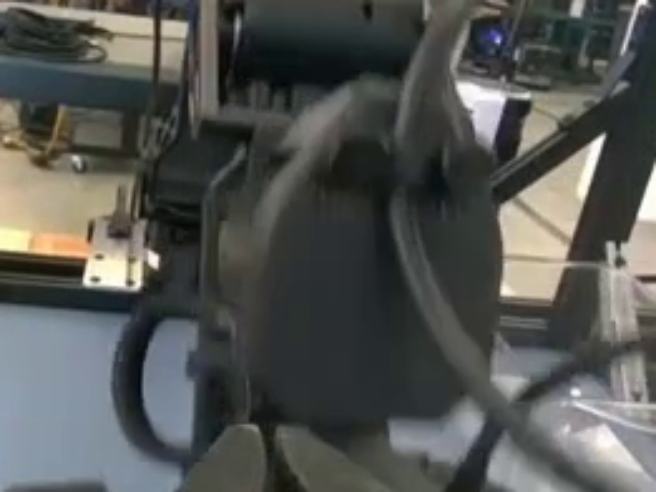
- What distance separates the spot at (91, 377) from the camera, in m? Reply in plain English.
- The distance from the camera to the spot at (91, 377) is 0.562 metres.
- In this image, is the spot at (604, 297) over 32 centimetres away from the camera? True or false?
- true
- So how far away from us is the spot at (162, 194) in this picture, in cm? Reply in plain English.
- The spot at (162, 194) has a depth from the camera of 65.4 centimetres.
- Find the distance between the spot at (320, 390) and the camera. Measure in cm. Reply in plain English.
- The camera sees the spot at (320, 390) at a depth of 18.7 centimetres.
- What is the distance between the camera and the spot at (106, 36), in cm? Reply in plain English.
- Along the camera's viewing axis, the spot at (106, 36) is 114.2 centimetres out.
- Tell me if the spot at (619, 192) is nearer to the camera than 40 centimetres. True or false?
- false
